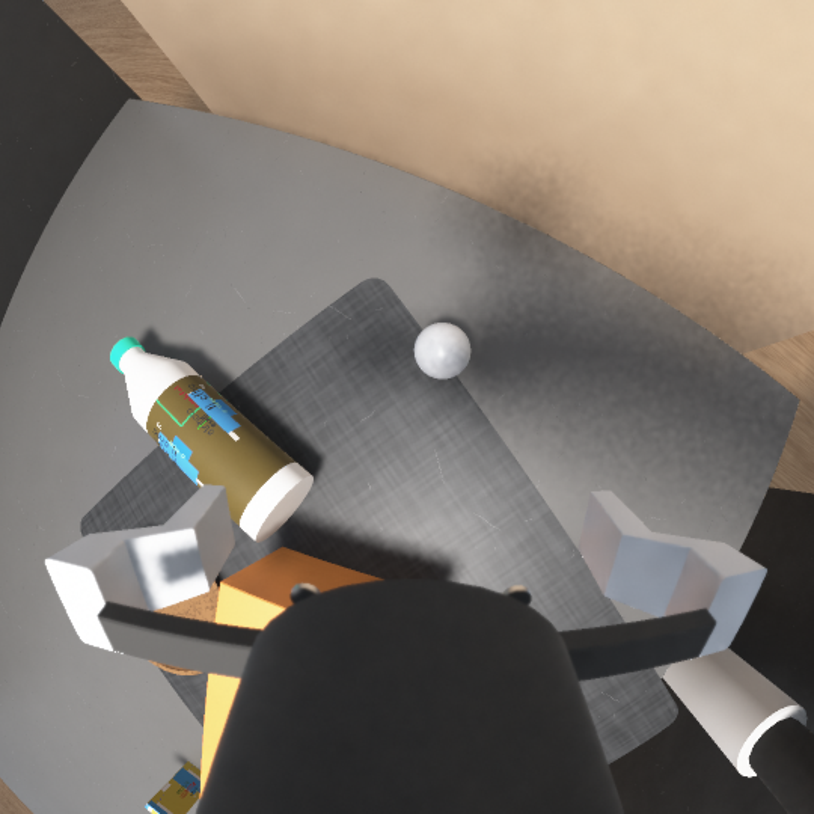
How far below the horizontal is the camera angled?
82 degrees.

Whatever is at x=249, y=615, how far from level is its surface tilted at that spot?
0 degrees.

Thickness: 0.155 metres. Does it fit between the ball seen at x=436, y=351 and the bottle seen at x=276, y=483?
No.

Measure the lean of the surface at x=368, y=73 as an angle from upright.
0 degrees.

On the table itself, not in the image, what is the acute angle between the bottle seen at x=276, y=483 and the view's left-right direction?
38 degrees.

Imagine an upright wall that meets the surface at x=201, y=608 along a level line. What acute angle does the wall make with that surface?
90 degrees.

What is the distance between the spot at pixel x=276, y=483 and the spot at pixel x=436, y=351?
0.135 metres.

